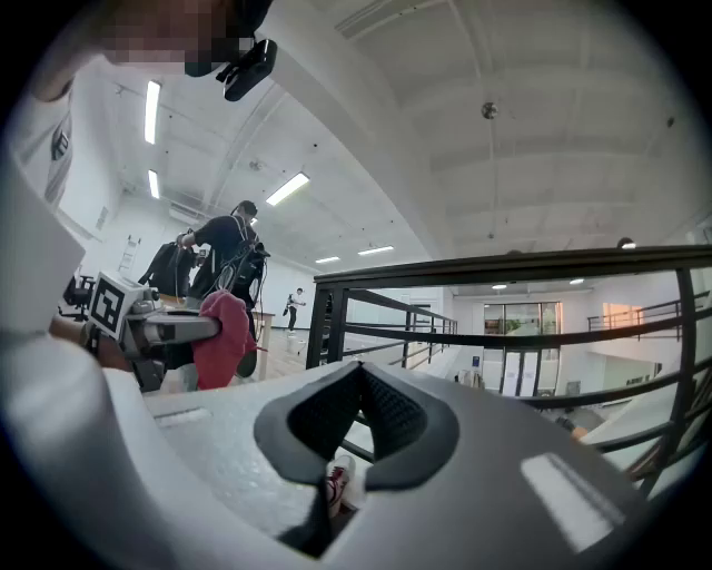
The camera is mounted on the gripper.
What's the camera's distance to the spot at pixel <266, 207>?
A. 26 feet
B. 6 feet
C. 13 feet
D. 3 feet
C.

Can you estimate how far the handrail at pixel <502, 268> is from the cloth at pixel <225, 334>?
A. 2 feet
B. 1 foot
A.

please estimate depth for the spot at pixel <306, 147>
A. 5 feet
B. 11 feet
C. 3 feet
D. 8 feet
D.

From the camera, how far is the spot at pixel <506, 219>?
A. 16 feet
B. 6 feet
C. 26 feet
D. 10 feet
D.

Which one is more in the foreground, the cloth at pixel <225, 334> or the handrail at pixel <502, 268>?
A. the cloth
B. the handrail
A.

Next, the distance between the spot at pixel <306, 147> and the spot at pixel <506, 219>.
A. 3 feet
B. 9 feet
C. 14 feet
D. 5 feet
C.

